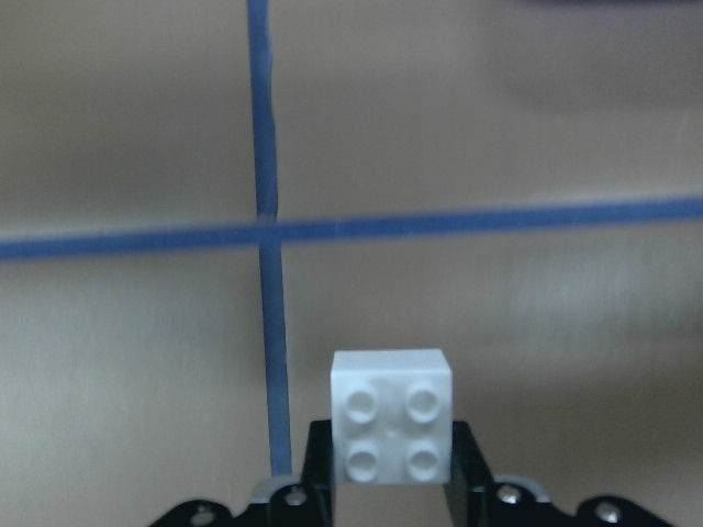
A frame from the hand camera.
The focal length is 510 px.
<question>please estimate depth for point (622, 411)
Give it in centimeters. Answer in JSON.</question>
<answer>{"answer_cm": 23.5}</answer>
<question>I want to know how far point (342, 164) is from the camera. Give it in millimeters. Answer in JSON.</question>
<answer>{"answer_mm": 239}</answer>
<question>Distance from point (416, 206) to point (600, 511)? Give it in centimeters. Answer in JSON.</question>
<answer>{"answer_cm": 15.6}</answer>
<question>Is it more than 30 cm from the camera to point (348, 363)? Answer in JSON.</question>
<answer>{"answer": false}</answer>
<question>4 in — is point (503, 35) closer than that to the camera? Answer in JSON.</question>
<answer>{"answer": false}</answer>
